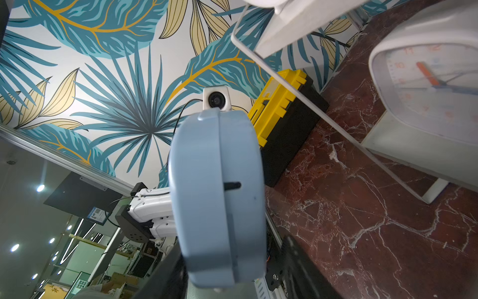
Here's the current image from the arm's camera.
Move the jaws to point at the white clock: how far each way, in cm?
right by 13.9 cm, up by 8.5 cm
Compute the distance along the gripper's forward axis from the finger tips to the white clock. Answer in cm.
~7.6 cm
